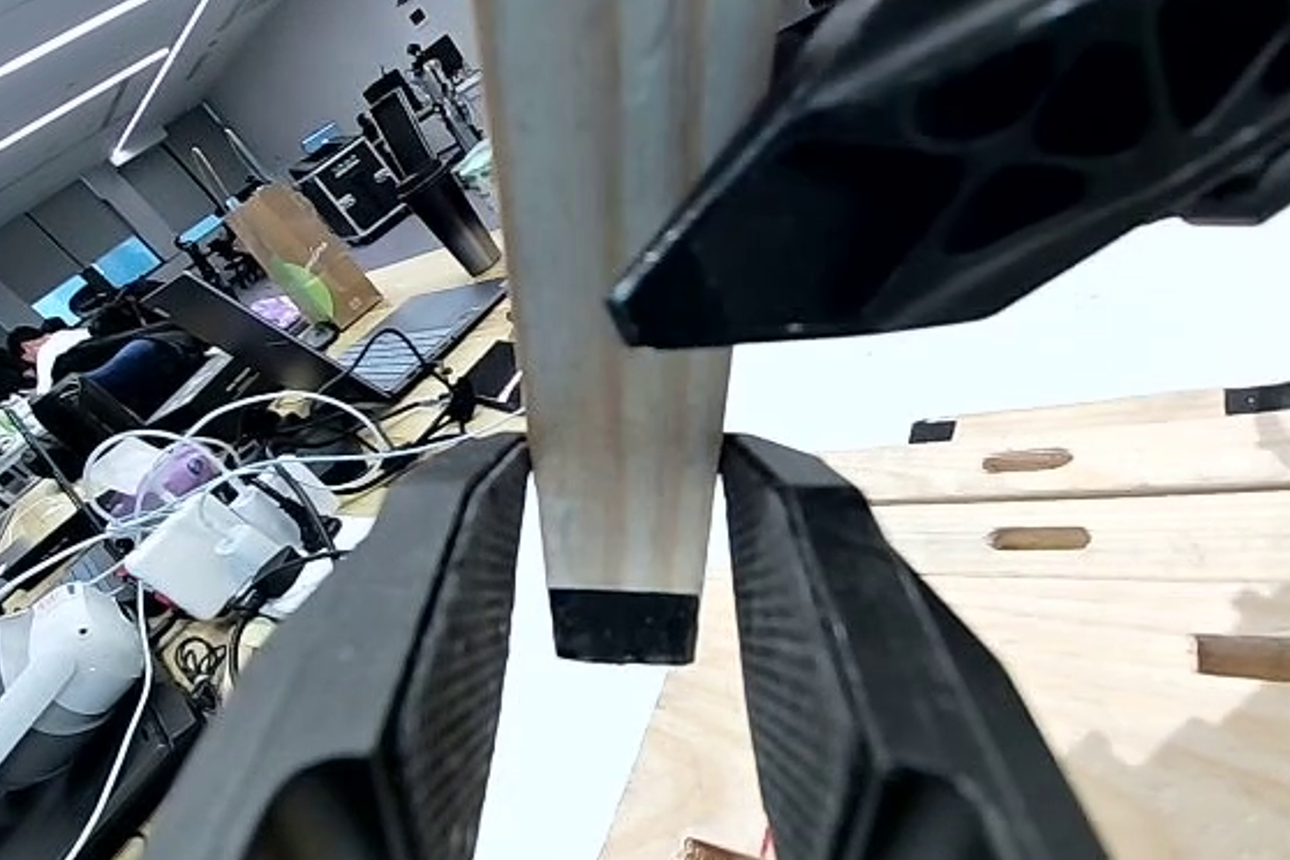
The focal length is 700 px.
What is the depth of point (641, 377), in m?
0.083
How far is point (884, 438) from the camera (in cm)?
35.8
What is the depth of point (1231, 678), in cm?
18.4
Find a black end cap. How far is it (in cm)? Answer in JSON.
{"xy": [602, 627], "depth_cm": 11.7}
